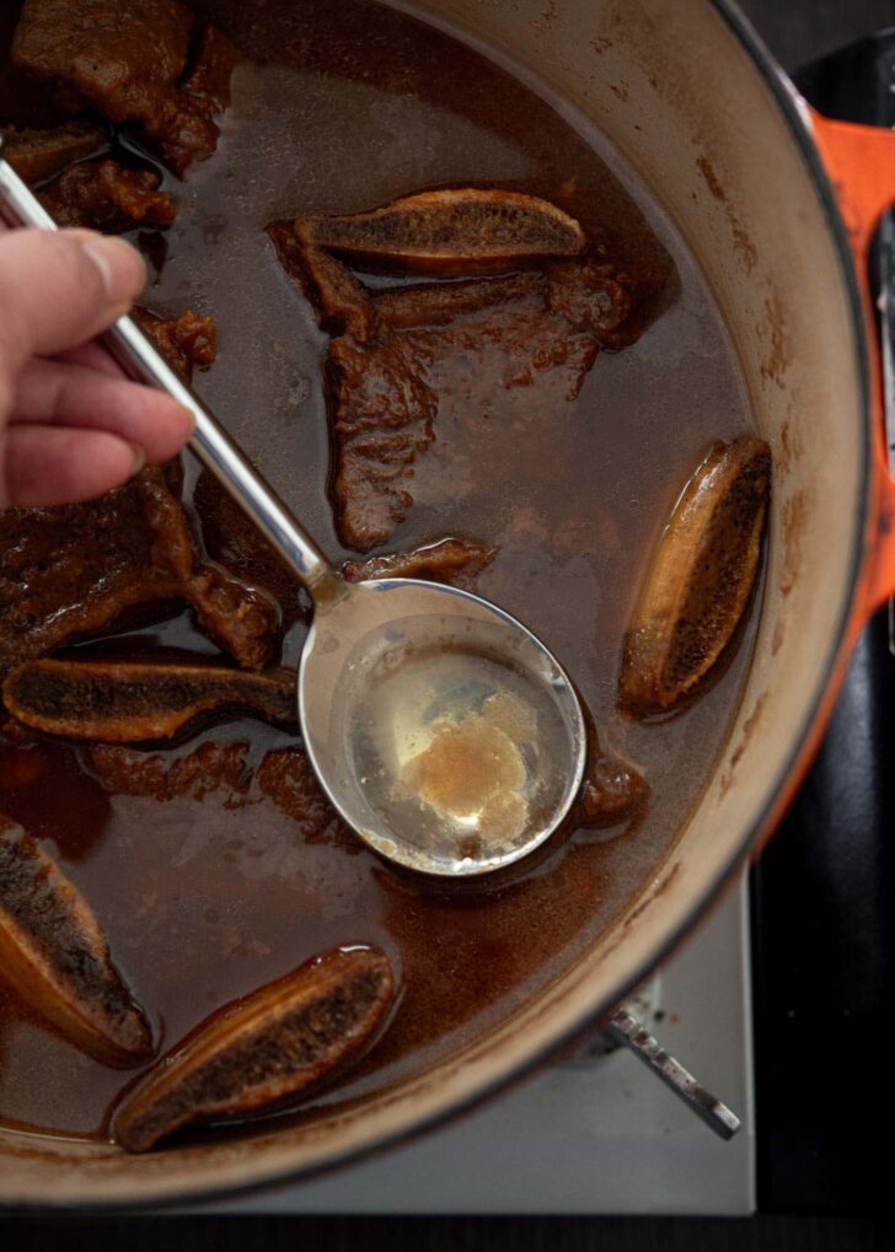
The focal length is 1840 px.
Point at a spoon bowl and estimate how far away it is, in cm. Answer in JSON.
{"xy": [439, 726], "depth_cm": 40.9}
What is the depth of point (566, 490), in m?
0.414
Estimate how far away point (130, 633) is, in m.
0.411
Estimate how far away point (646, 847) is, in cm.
40.5
